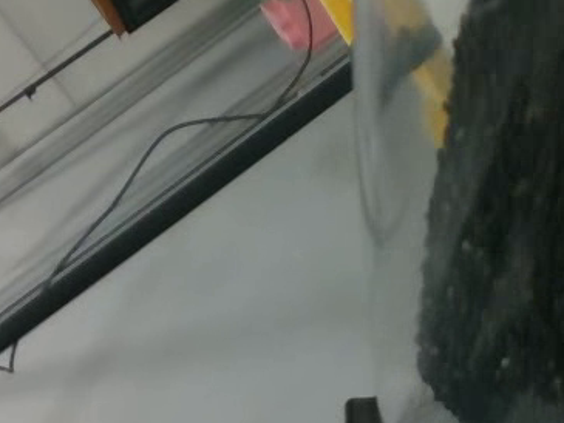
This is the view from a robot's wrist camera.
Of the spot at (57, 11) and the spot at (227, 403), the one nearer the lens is the spot at (227, 403).
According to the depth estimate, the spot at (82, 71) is 3.40 meters from the camera.
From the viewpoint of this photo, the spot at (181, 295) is 1.72 meters away.
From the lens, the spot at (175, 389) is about 1.47 meters away.
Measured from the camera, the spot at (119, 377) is 1.60 meters away.
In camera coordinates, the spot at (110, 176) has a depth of 2.75 meters.
